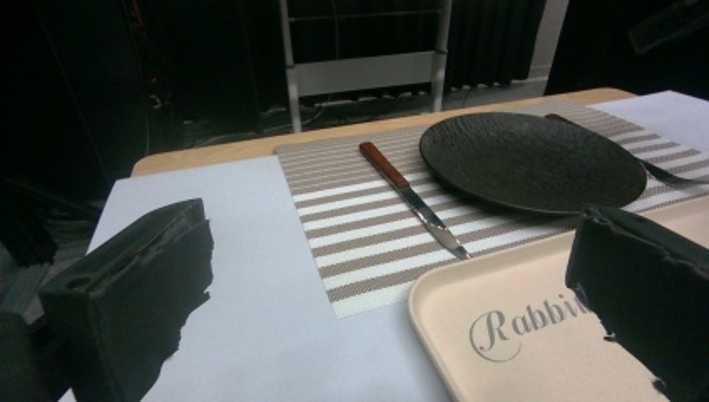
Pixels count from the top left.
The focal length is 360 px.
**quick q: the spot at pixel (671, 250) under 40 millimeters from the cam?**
no

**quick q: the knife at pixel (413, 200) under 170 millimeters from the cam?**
no

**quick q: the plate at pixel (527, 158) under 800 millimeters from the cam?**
yes

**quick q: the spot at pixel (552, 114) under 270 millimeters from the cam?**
no

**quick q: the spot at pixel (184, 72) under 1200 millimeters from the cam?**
no

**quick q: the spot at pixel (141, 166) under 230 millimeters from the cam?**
no

